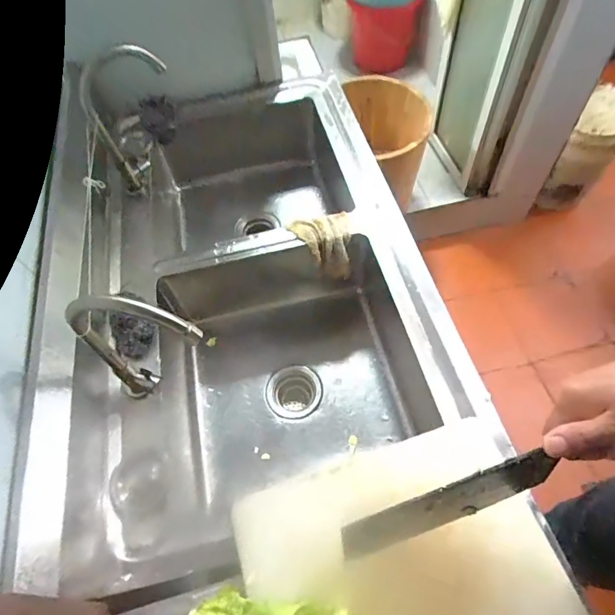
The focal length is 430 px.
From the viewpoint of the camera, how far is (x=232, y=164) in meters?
1.045

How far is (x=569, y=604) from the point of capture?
0.474 meters

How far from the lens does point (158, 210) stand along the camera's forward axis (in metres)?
1.008

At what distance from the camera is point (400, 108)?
127.8 centimetres

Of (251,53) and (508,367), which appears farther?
(508,367)

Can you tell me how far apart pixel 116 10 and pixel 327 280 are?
68.9 centimetres

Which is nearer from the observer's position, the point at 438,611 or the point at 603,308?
the point at 438,611

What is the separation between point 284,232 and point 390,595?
565mm

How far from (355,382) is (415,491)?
0.294m

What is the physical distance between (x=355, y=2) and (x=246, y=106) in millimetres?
1016

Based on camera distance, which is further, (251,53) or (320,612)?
(251,53)

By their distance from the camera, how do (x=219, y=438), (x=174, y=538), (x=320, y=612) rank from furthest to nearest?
1. (x=219, y=438)
2. (x=174, y=538)
3. (x=320, y=612)

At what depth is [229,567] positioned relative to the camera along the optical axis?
56.7cm

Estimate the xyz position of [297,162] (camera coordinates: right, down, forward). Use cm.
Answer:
(-2.5, -34.7, 101.9)

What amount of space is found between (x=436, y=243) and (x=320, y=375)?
37.35 inches

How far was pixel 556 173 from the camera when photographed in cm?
148.2

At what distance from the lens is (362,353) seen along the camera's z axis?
84.1 centimetres

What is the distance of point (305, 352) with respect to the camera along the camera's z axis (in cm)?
91.3

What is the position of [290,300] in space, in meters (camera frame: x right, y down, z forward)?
(-0.036, -0.015, 0.891)

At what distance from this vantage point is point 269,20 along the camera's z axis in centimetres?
88.9

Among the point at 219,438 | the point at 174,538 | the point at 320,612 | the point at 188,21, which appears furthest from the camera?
the point at 188,21

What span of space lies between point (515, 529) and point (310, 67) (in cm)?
198.5

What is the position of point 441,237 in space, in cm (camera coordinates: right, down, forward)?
(48.8, -25.6, 155.0)
